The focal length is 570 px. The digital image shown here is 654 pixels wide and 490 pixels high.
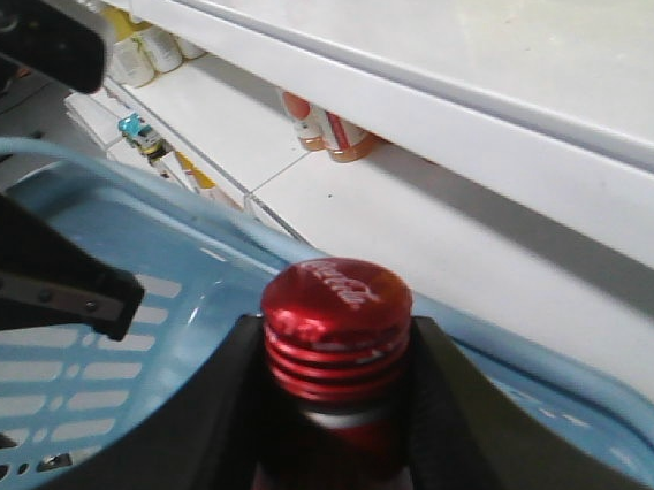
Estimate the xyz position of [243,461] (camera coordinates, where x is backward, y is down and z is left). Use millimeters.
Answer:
(-98, 36, 14)

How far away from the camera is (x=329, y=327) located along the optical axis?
94 millimetres

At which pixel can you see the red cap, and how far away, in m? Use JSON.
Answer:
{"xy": [335, 304], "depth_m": 0.098}

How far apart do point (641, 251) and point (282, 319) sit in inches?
5.61

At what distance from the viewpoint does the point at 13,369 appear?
297 millimetres

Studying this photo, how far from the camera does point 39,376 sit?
0.313 m

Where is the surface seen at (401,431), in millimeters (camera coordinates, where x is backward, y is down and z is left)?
(-104, 34, -13)

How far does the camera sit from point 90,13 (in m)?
0.203

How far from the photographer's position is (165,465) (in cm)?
6.7

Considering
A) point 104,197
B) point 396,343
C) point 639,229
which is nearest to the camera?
point 396,343

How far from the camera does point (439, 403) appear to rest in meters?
0.092

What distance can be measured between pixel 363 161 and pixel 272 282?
2.010 ft

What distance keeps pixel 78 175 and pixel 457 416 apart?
0.204 metres

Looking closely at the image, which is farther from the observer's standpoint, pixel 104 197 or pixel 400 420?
pixel 104 197

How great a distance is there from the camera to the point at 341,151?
0.700 metres

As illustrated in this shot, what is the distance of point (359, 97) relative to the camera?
0.993ft

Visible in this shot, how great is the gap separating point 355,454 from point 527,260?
0.462m

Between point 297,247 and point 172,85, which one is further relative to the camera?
point 172,85
